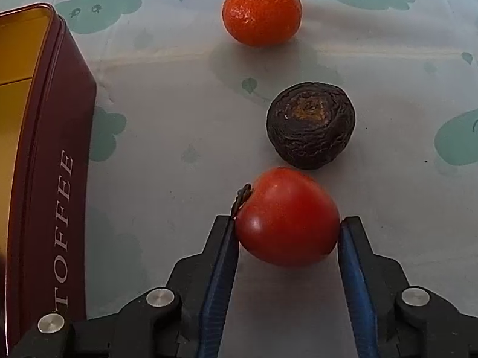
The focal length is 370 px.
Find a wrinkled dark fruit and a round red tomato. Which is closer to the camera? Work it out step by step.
Wrinkled dark fruit: pixel (309, 118), depth ≈ 14.1 cm
Round red tomato: pixel (286, 224), depth ≈ 10.9 cm
Compare the depths: 10.9 < 14.1
Closer to the camera: round red tomato
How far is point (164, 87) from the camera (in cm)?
17.0
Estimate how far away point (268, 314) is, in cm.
12.3
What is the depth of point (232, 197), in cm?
14.5
